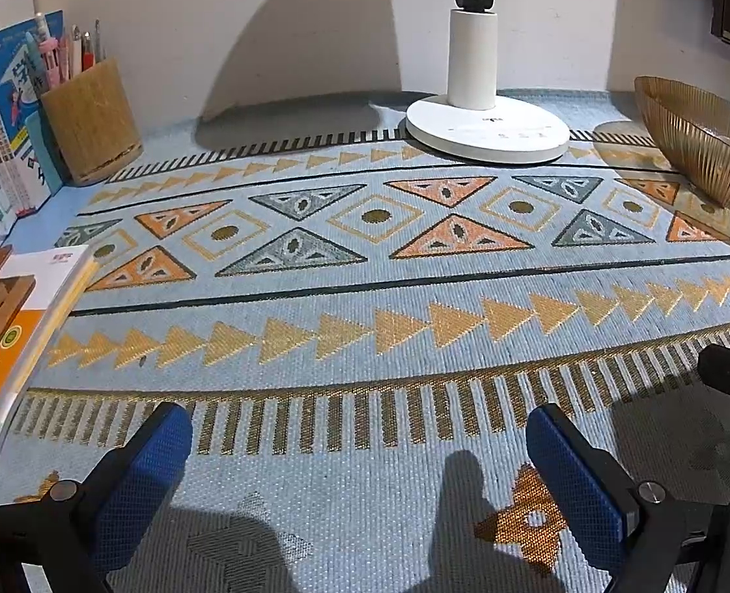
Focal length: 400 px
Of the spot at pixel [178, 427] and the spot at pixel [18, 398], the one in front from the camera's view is the spot at pixel [178, 427].
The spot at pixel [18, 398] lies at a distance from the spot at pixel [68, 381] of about 3.6 cm.
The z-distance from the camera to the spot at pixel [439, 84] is 40.5 cm.
